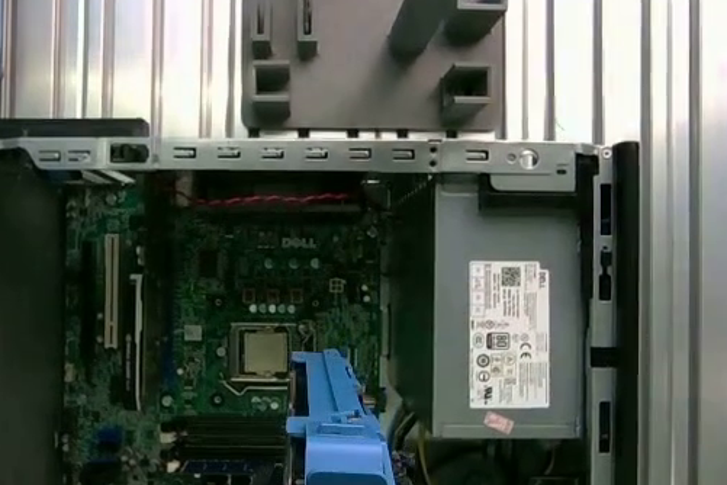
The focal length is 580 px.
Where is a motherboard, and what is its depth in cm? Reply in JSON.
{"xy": [193, 301], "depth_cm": 44.5}
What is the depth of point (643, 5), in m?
0.462
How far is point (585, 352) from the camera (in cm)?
29.9
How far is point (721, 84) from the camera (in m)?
0.461
